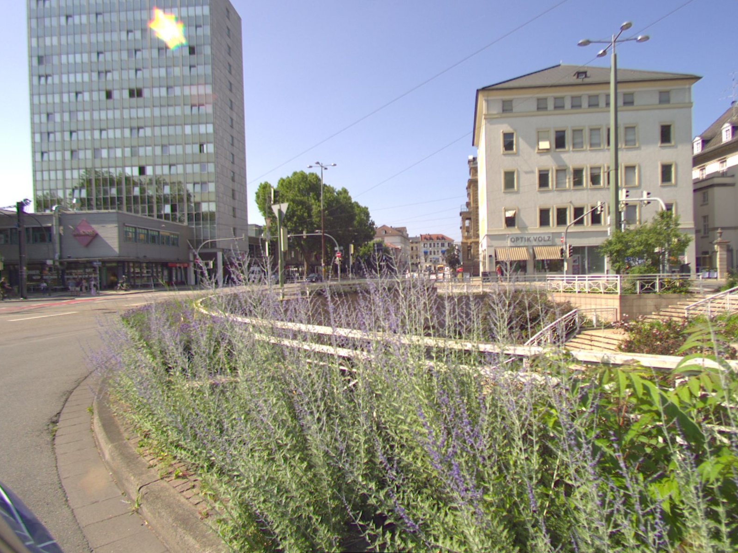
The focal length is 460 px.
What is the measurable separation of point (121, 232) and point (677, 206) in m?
57.7

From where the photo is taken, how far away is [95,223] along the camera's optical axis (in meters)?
51.1

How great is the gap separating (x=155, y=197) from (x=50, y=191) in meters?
16.3

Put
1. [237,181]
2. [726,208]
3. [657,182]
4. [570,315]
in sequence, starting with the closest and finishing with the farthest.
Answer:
[570,315] → [657,182] → [726,208] → [237,181]

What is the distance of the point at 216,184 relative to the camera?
66710 millimetres

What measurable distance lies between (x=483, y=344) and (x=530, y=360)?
262 cm

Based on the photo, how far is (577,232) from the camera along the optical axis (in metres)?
44.3

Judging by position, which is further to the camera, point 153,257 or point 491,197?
point 153,257

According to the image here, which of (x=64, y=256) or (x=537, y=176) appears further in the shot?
(x=64, y=256)

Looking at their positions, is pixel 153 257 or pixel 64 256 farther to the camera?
pixel 153 257

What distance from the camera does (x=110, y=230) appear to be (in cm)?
5112

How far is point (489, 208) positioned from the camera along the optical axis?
45.2 m

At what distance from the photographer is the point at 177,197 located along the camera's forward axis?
67.2 m

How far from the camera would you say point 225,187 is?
228 ft

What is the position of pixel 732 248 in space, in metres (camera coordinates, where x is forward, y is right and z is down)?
(48.25, 38.44, -2.89)

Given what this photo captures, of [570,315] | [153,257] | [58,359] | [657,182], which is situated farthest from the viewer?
[153,257]

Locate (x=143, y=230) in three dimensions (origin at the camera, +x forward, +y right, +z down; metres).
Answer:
(56.00, -27.29, -5.37)

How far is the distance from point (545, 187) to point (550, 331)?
109 ft

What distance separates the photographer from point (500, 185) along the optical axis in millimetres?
45029

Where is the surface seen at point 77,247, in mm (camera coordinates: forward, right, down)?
(51270, -32261, -3113)

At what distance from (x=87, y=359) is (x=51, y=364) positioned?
61 cm

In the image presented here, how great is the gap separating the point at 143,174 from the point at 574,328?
6936 cm

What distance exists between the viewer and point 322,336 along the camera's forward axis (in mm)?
18563
